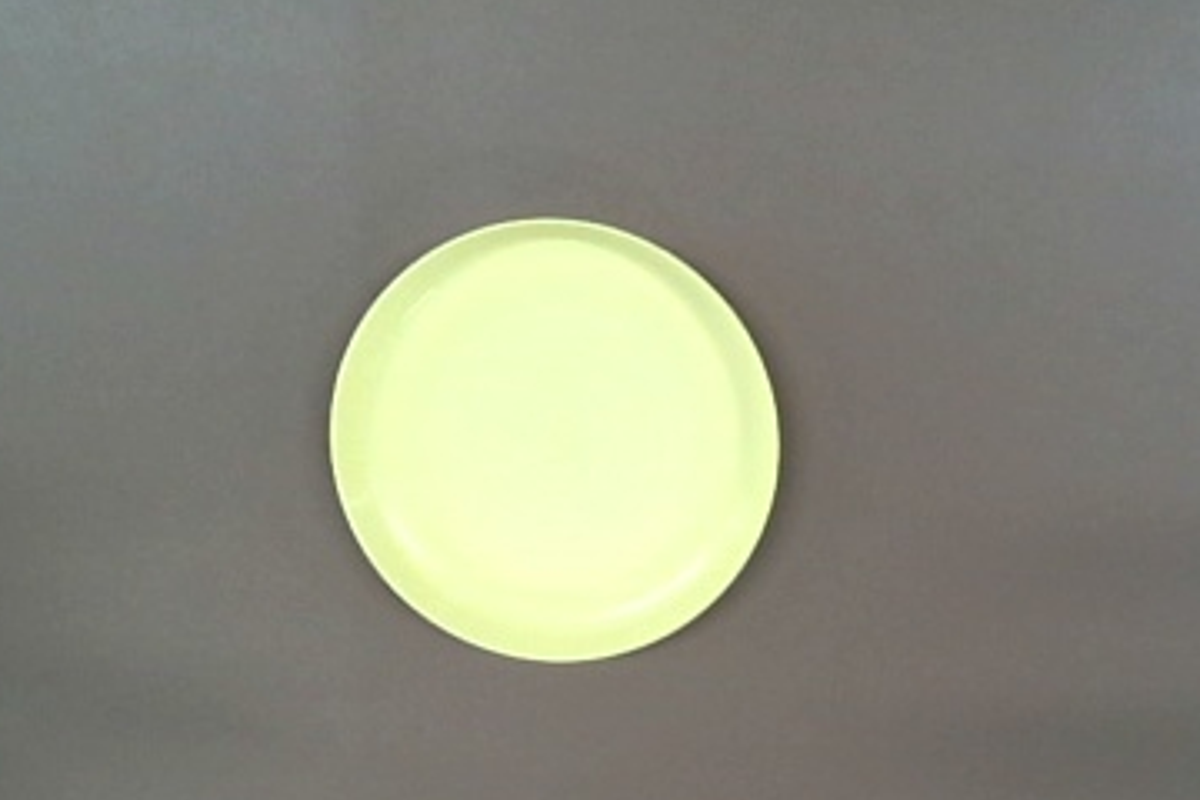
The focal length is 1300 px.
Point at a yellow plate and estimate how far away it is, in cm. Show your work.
Location: (558, 438)
Edge pixels: (331, 440), (778, 440)
Size in pixels = 778 - 331 = 447 px
True size ~ 18.6 cm
Distance from the camera = focal length * true size / size in pixels = 1300 * 18.6 / 447 = 54.1 cm
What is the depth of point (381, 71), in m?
0.509
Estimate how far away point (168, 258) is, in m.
0.528
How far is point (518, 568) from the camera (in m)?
0.558
